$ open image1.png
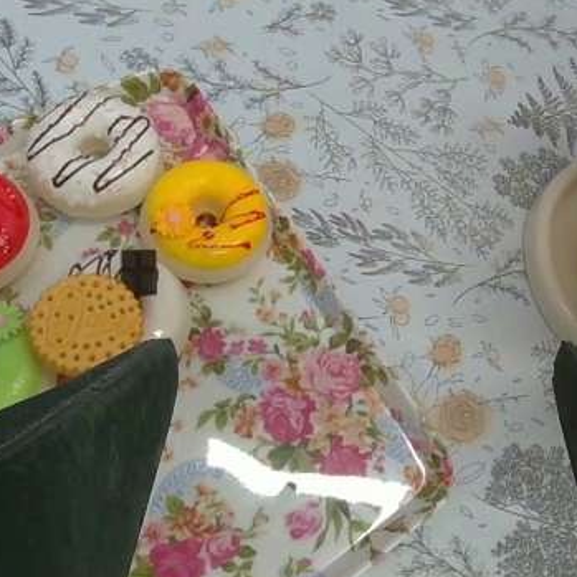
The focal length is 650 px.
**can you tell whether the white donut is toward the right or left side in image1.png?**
left

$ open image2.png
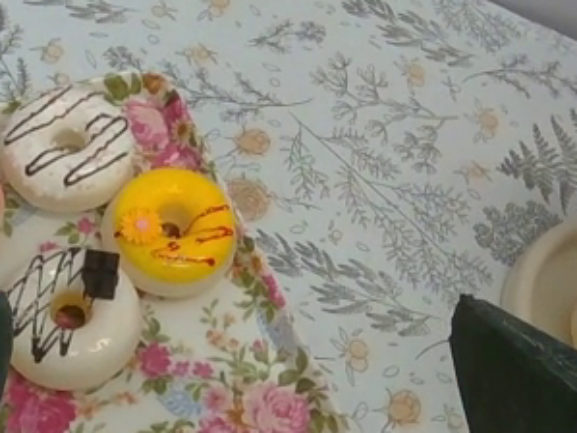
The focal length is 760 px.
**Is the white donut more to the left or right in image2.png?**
left

